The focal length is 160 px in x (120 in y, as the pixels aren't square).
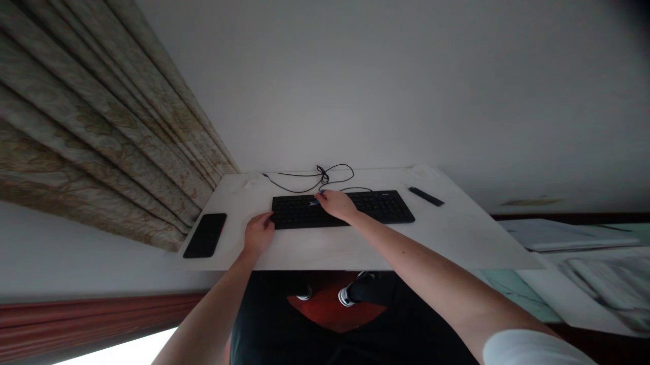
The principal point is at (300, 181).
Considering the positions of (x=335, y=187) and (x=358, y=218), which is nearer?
(x=358, y=218)

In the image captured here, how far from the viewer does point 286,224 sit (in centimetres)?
46.0

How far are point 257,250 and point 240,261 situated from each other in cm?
4.6

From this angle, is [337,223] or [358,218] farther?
[337,223]

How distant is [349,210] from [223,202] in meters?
0.42

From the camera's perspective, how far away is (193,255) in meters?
0.42

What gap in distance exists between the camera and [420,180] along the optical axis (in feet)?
1.86

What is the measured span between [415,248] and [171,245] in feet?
1.93

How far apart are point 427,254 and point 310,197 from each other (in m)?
0.34

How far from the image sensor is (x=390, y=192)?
51.8 centimetres

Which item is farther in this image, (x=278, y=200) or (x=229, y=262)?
(x=278, y=200)

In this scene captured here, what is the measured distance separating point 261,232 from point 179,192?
26.3 cm

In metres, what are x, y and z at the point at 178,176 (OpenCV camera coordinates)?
(-0.312, -0.017, 0.404)

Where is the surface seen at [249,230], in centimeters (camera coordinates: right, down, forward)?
(-13.4, 16.8, 41.4)

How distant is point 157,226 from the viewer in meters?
0.38

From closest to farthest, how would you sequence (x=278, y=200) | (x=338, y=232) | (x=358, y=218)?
(x=358, y=218), (x=338, y=232), (x=278, y=200)

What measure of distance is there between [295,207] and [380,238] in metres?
0.27

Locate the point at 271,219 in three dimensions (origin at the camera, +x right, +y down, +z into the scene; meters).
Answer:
(-0.087, 0.151, 0.481)

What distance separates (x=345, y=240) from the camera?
0.41 m

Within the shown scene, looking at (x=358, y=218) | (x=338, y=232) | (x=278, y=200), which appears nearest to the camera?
(x=358, y=218)

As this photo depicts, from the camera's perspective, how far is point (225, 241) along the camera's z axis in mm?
453

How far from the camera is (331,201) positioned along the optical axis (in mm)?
397

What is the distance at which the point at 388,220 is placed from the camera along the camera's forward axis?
457 millimetres
